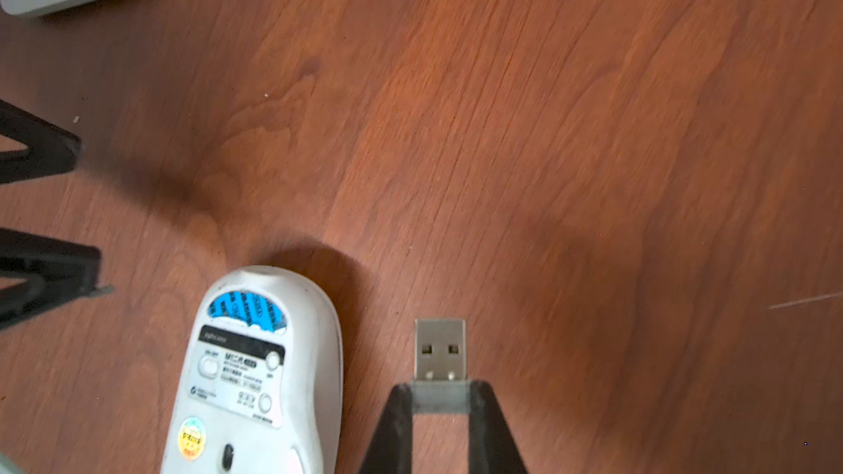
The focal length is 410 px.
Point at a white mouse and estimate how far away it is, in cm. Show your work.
Location: (251, 448)
Opposite edges: (175, 401), (339, 429)
Apparent size = sqrt((339 - 175)**2 + (429 - 401)**2) = 166 px
Actual size ~ 5.8 cm
Depth = focal length * actual size / apparent size = 410 * 5.8 / 166 = 14.3 cm
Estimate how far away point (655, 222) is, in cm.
14.5
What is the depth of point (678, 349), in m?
0.140
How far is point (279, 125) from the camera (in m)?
0.176
